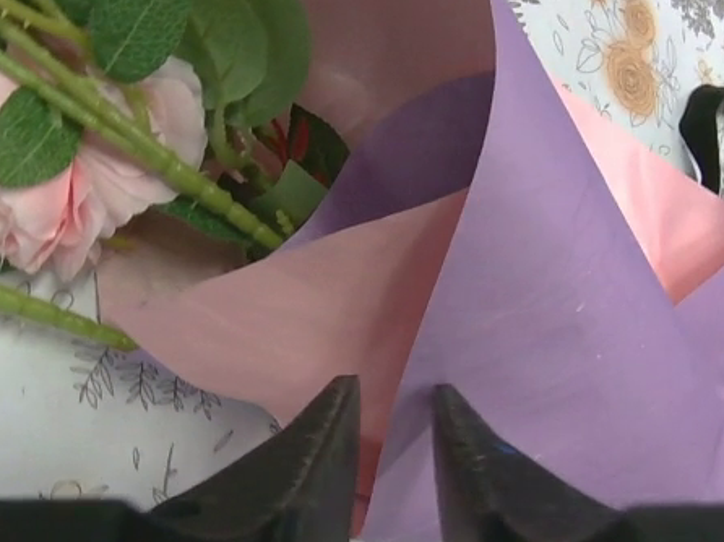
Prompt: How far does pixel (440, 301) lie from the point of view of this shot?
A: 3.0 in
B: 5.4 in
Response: B

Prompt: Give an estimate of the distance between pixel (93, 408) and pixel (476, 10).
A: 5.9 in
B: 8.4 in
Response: A

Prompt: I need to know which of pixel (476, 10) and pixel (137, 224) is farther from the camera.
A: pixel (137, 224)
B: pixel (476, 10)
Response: A

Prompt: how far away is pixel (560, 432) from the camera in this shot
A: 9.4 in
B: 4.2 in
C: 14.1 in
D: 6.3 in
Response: D

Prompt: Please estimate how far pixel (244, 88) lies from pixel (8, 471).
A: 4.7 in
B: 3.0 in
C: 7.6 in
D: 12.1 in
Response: A

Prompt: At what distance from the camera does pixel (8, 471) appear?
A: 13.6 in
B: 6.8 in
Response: B

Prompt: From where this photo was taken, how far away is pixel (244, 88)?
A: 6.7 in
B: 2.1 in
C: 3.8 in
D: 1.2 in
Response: A

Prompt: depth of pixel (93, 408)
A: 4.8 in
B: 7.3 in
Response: B

